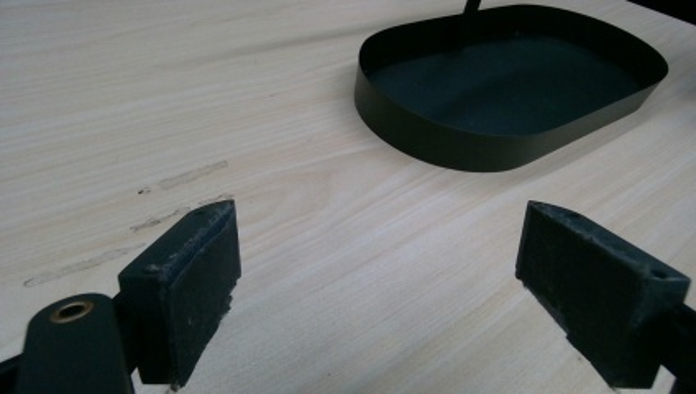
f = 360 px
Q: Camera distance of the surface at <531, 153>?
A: 23.9 cm
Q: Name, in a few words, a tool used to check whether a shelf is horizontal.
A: A spirit level
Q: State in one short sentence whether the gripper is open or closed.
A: The gripper is open.
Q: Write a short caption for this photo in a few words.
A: Gripper jaws over a pale wooden surface
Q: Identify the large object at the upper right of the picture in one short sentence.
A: It is a dark oval tray with a raised rim.
